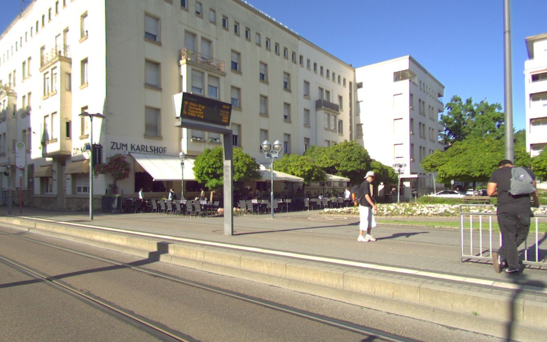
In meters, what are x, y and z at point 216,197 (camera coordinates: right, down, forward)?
(-4.71, 2.11, 27.89)

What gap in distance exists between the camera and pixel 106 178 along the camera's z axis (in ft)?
71.2

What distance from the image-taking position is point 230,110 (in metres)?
9.27

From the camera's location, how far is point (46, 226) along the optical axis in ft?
39.4

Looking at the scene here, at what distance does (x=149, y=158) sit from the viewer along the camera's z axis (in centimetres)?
2345

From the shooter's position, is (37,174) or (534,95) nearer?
(37,174)

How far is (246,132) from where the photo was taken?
32152 mm

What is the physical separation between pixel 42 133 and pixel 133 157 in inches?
404

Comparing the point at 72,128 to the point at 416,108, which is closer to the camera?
the point at 72,128

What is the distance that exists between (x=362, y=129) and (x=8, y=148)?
4261cm

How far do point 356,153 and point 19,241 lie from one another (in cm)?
2752

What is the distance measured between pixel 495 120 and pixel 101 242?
78.2 metres

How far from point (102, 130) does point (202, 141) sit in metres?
7.47

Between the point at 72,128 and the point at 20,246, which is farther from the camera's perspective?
the point at 72,128

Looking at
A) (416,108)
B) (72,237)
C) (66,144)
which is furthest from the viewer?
(416,108)

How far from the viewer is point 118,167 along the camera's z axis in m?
21.4

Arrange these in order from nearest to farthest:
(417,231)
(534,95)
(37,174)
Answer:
(417,231) → (37,174) → (534,95)

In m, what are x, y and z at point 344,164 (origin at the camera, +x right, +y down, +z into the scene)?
(6.68, -0.54, 32.92)

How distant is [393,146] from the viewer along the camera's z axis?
4707cm

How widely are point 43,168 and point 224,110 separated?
86.4 feet

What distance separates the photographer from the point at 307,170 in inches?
1058

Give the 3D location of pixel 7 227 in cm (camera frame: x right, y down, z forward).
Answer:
(-1152, 237, 1433)

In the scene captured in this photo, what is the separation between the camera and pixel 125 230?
10709mm
